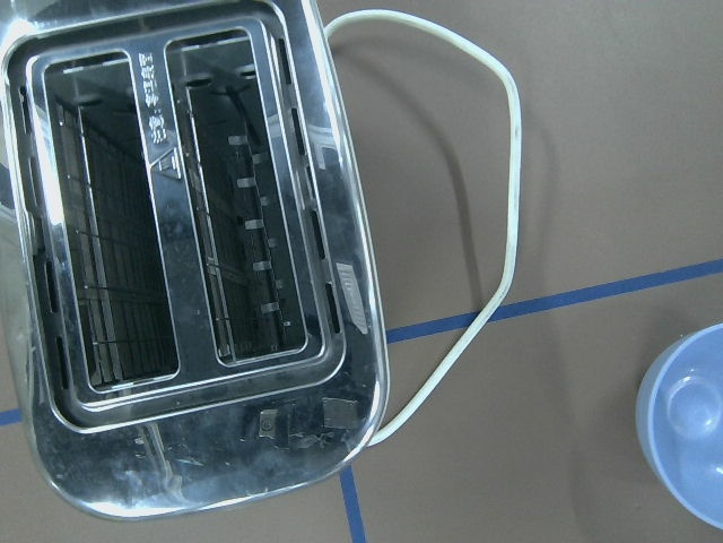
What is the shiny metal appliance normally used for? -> It is a toaster, used for toasting slices of bread.
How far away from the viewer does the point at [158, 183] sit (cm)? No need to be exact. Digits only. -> 22
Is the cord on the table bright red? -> No, it's white.
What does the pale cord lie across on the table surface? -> The cord lies across a blue line on the table.
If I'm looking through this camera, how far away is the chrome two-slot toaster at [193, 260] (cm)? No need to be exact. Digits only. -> 22
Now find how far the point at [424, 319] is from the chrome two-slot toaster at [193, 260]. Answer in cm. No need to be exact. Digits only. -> 21
